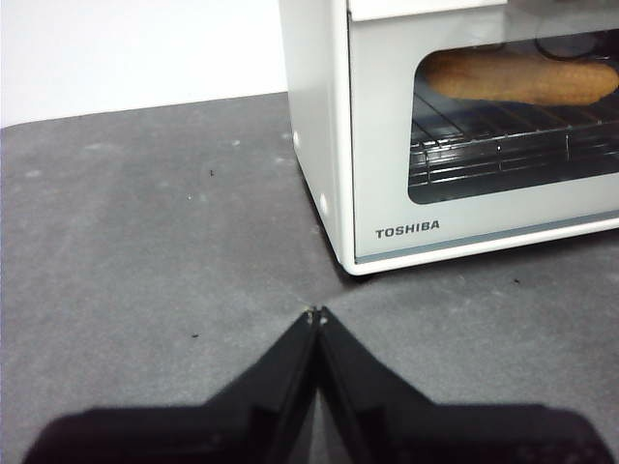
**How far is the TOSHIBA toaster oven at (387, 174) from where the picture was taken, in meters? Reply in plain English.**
0.243 metres, roughly.

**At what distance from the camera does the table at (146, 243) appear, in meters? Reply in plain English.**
0.372 metres, roughly.

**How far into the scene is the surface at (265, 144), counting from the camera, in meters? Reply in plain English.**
Estimated at 0.532 metres.

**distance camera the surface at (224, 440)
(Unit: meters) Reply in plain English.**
The camera is 0.052 metres from the surface at (224, 440).

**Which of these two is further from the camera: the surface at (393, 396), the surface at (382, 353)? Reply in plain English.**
Farther: the surface at (382, 353)

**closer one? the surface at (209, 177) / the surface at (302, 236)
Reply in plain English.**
The surface at (302, 236) is closest.

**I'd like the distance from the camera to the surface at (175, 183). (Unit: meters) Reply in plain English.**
I'd estimate 0.461 metres.

